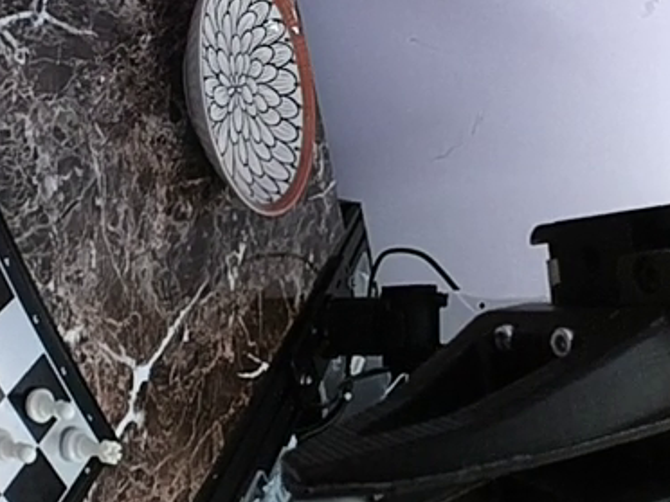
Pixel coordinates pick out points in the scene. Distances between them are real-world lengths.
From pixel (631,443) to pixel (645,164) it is 67.6 centimeters.
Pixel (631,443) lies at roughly 11.9 centimeters from the camera.
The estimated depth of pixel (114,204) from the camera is 34.7 centimeters.
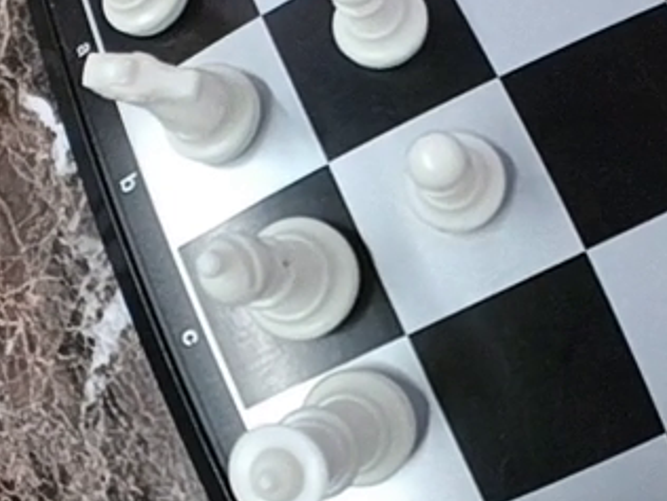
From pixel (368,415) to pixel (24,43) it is 12.8 centimeters.
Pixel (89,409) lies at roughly 15.3 centimeters from the camera.
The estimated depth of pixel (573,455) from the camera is 10.6 centimeters.
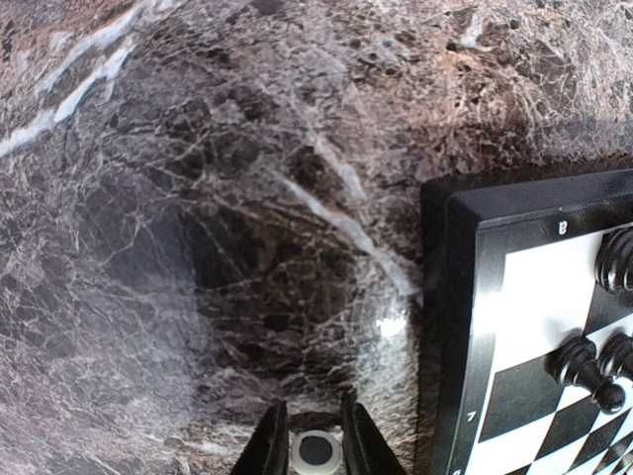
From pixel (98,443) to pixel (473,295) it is 13.8 centimeters.
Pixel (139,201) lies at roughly 7.1 centimeters from the camera.
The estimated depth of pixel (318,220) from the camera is 7.5 centimeters.
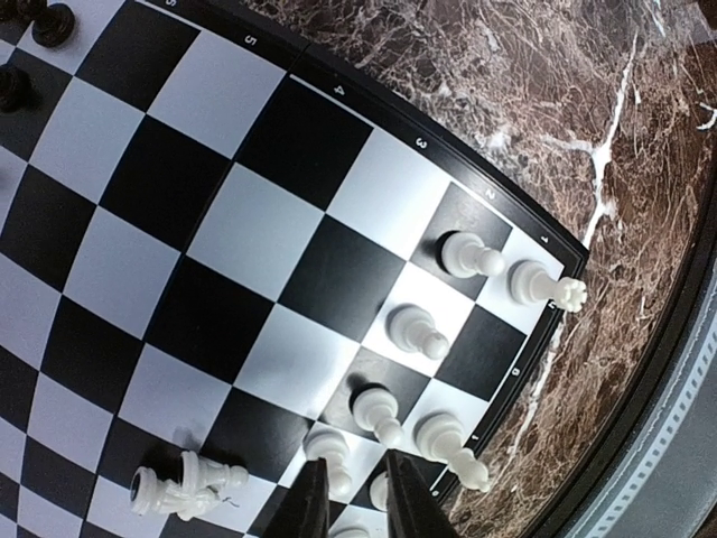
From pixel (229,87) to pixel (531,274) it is 12.1 centimeters.
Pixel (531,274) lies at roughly 13.0 centimeters from the camera.
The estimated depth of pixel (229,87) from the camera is 10.4 centimeters.
